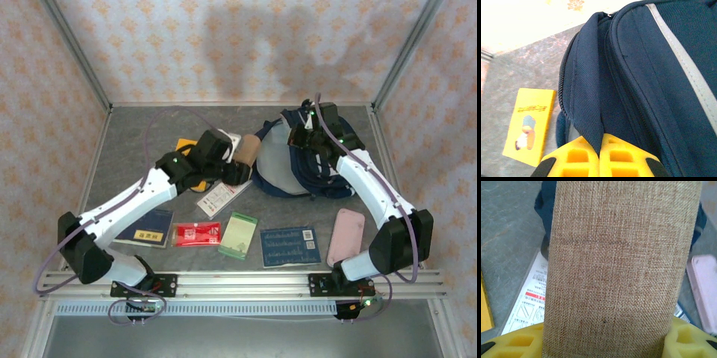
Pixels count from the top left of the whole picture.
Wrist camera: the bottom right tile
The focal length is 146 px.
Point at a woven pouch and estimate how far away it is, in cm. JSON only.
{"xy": [621, 269], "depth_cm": 5.9}
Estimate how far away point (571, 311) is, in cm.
6.3
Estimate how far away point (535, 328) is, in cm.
7.7
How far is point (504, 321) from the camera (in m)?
0.262
